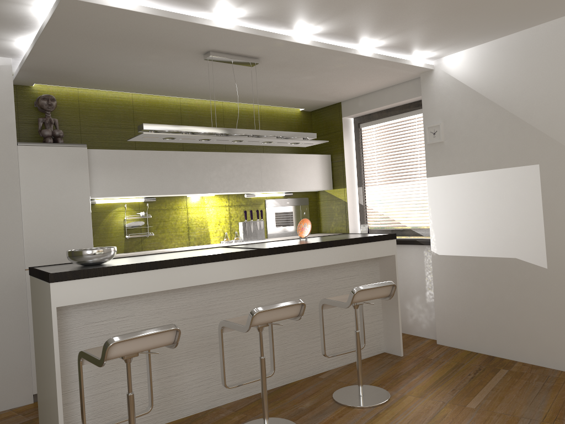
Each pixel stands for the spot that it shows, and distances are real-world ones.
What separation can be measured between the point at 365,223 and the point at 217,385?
2.97 meters

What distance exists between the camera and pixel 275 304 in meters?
2.91

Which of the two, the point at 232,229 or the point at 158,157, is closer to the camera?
the point at 158,157

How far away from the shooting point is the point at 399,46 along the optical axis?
4.21m

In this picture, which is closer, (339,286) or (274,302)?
(274,302)

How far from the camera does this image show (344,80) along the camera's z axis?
490cm

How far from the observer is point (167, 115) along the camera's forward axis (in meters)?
5.16

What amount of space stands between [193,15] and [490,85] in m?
2.59

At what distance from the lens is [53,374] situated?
2816mm

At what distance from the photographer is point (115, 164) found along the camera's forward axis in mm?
4488

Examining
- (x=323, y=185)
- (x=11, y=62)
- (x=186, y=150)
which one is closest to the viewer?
(x=11, y=62)

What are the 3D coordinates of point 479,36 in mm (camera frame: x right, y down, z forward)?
(1641, -1462, 4070)

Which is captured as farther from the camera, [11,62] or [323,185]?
[323,185]

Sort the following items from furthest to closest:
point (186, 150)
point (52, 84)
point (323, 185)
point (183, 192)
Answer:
point (323, 185)
point (186, 150)
point (183, 192)
point (52, 84)

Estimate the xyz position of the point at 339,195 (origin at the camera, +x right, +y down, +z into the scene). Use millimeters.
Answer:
(700, -200, 5999)

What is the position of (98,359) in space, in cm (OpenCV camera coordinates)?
(-90, 72, 238)

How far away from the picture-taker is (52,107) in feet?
14.1

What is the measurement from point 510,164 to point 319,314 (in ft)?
6.80

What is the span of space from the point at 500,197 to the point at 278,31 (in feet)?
7.66

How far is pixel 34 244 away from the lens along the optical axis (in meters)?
3.95

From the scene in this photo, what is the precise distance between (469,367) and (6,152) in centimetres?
414

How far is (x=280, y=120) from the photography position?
604cm

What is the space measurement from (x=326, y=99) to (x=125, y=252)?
2.80 meters
